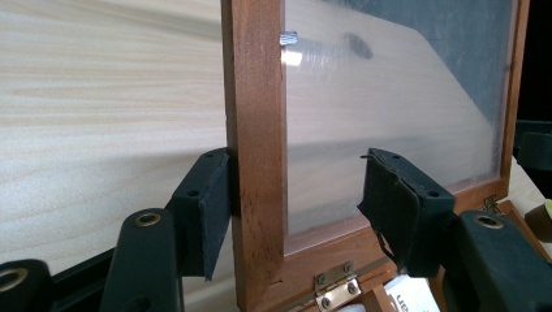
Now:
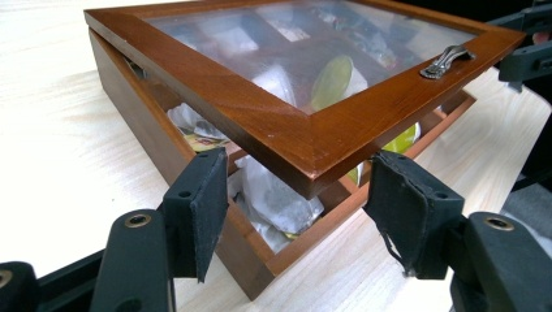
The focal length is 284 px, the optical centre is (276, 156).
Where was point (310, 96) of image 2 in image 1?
out of view
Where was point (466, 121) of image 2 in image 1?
out of view
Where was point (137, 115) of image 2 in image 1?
out of view
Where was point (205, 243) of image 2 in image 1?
on the gripper
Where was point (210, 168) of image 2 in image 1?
on the gripper
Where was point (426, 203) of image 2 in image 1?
on the gripper
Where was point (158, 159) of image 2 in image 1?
out of view
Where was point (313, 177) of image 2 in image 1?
moved
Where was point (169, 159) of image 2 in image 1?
out of view
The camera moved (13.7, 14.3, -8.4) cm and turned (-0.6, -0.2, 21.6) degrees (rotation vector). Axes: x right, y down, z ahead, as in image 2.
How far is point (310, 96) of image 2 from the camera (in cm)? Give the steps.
Same point in image 1: out of view, so can't triangulate
Depth ≈ 12.0 cm
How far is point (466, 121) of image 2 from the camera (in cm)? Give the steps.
Same point in image 1: out of view, so can't triangulate
Depth ≈ 33.4 cm
